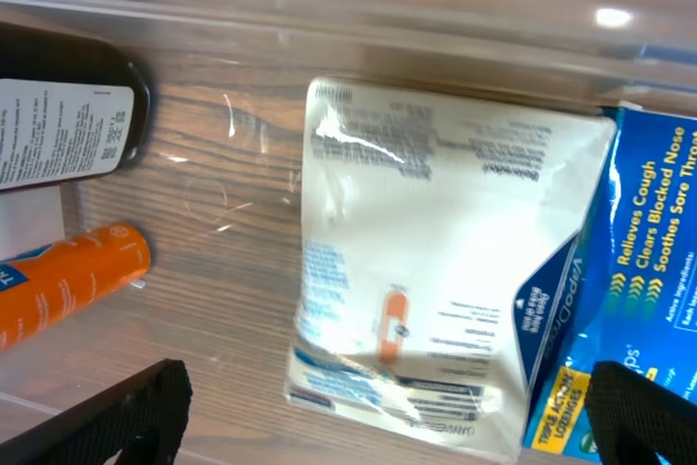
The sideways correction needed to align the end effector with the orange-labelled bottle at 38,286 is 11.9 centimetres to the left.
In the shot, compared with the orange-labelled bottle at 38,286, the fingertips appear lower.
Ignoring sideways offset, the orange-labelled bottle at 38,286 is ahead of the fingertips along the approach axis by 4.9 centimetres.
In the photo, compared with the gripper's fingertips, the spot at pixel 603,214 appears higher.
